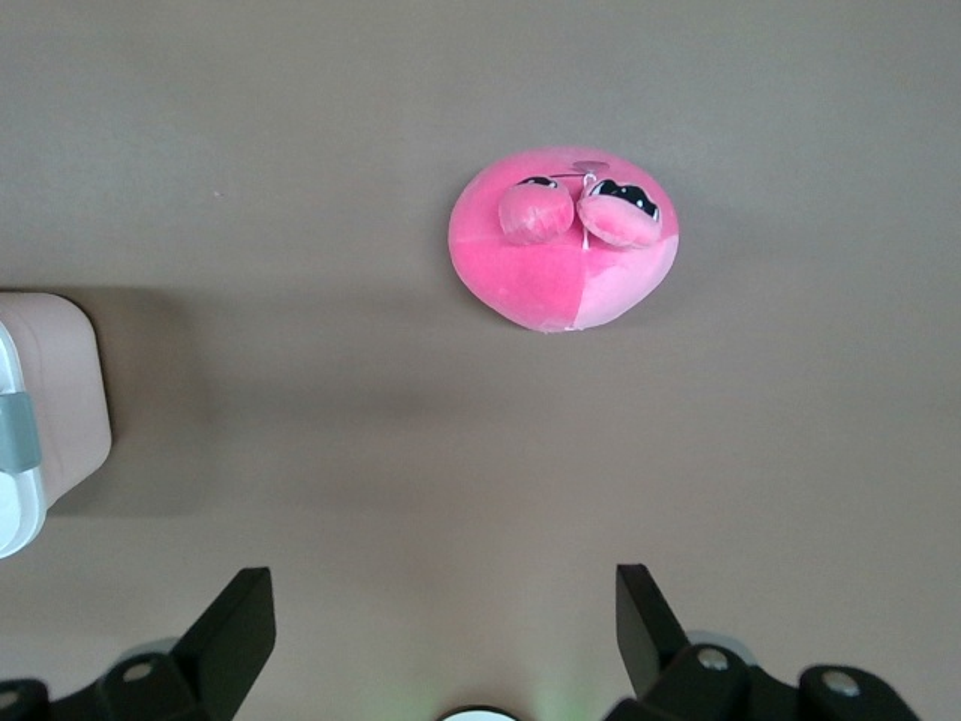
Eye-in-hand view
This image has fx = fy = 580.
Query: Can you see if the toy seen at <562, 239> is left of the fingertips?
Result: nope
Query: how far ahead of the gripper tips is the toy seen at <562, 239> along its axis
Measure in millimetres.
Result: 256 millimetres
